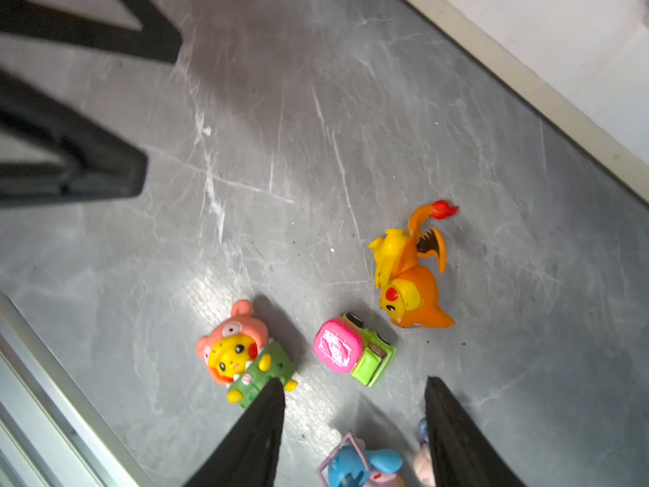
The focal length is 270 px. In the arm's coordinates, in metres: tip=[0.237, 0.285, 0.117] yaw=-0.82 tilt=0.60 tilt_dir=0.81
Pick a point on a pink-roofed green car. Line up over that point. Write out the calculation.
Pink-roofed green car: at (354, 348)
Spot straight below the gripper: (362, 343)
Gap right in the picture ≈ -0.005 m
Gap up in the picture ≈ -0.002 m
Picture right, in the arm's axes = (cos(yaw), sin(yaw)) = (cos(-0.82), sin(-0.82)) = (0.682, -0.731)
Picture up, in the arm's axes = (-sin(yaw), cos(yaw)) = (0.731, 0.682)
Move = gap right × picture right + gap up × picture up = -0.005 × (0.682, -0.731) + (-0.002) × (0.731, 0.682) = (-0.005, 0.002) m
New position = tip + move = (0.237, 0.285) + (-0.005, 0.002) = (0.232, 0.287) m
Distance to move = √((-0.005)² + 0.002²) = 0.005 m
Lined up before moving (within 0.02 m)? 0.005 < 0.02, so yes
